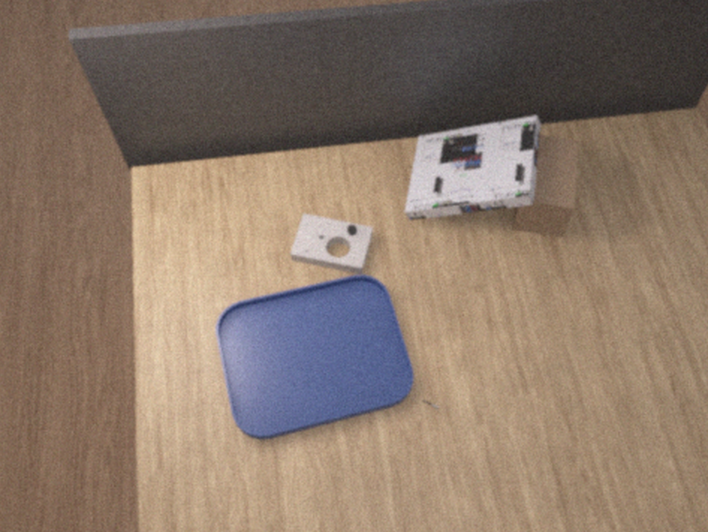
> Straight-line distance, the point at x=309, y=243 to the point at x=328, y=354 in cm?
Around 18.7 cm.
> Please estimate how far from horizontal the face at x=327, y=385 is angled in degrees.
Around 0°.
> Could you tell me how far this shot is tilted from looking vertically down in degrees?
Around 31°.
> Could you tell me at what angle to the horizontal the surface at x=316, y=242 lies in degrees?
Around 2°.
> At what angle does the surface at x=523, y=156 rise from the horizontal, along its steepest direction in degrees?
Around 26°.
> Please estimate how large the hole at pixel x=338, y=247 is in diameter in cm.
Around 3.9 cm.
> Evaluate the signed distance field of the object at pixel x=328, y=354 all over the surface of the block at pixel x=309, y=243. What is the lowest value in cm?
Around 1.0 cm.
